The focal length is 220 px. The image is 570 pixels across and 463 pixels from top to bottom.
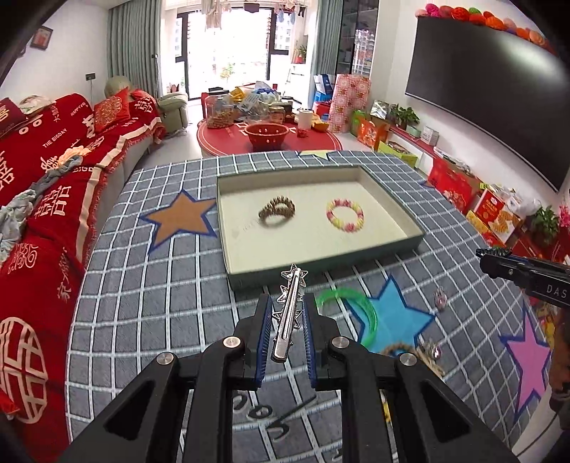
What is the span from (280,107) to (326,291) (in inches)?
45.76

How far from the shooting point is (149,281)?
0.239 m

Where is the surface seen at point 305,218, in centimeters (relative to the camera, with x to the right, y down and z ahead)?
(2.8, -4.0, 33.6)

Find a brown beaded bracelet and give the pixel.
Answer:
[277, 210]

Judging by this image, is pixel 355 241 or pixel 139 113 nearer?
pixel 355 241

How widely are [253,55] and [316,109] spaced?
2439 mm

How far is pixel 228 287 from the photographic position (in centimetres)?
24.6

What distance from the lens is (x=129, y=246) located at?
0.906 ft

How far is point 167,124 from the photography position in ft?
6.131

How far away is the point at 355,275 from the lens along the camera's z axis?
27.1cm

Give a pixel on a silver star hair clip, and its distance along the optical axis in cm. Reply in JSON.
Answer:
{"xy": [290, 307], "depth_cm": 12.6}

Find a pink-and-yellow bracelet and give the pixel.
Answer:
[344, 215]

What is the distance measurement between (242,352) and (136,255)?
11.04 inches

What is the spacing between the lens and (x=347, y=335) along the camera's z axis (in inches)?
8.39

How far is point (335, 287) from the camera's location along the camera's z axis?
0.255m

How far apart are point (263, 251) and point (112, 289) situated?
219 millimetres

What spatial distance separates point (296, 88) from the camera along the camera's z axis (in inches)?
136.00

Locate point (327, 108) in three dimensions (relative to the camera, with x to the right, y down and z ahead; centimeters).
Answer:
(50.7, -171.5, 237.5)

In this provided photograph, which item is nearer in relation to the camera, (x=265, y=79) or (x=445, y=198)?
(x=445, y=198)

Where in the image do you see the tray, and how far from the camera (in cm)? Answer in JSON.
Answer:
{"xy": [321, 265], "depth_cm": 25.3}

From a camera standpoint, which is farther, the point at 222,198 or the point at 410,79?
the point at 410,79
